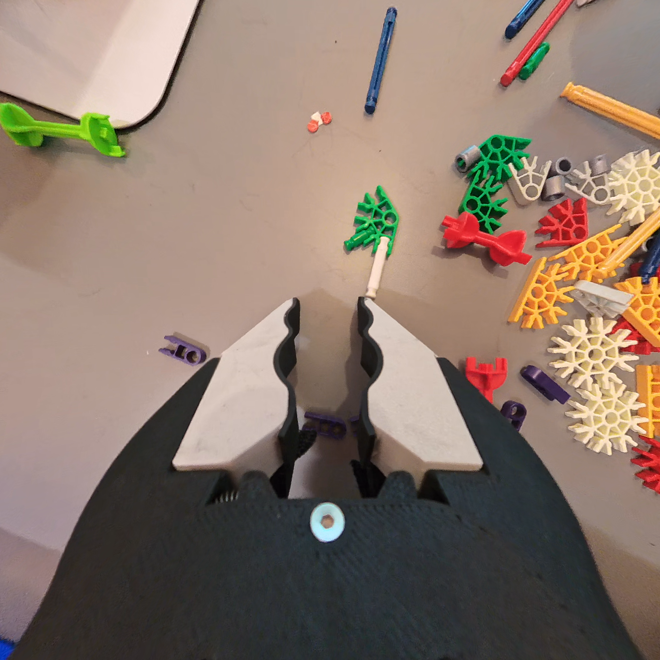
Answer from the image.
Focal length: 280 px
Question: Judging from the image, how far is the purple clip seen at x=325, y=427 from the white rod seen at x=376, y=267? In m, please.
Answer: 0.09 meters.

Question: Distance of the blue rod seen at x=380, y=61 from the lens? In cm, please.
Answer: 15 centimeters.

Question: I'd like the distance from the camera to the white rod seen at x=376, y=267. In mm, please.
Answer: 150 millimeters.

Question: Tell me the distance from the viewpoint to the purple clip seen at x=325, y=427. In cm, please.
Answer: 15 centimeters.

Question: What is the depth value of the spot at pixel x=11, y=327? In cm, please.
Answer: 16 centimeters.

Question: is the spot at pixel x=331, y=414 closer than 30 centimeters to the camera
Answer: Yep.

